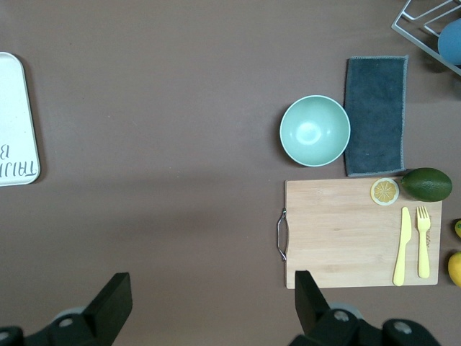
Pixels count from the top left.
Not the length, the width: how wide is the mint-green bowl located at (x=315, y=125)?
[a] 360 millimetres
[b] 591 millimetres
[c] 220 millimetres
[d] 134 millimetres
d
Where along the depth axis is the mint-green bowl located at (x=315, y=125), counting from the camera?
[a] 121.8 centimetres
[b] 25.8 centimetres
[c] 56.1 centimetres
c
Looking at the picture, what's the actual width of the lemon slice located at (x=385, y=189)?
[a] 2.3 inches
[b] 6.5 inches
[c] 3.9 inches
a
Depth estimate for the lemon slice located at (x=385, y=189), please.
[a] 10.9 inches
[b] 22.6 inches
b
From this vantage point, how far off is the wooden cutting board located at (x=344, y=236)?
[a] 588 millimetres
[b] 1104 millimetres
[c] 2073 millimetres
a
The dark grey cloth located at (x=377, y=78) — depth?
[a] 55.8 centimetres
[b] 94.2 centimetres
a
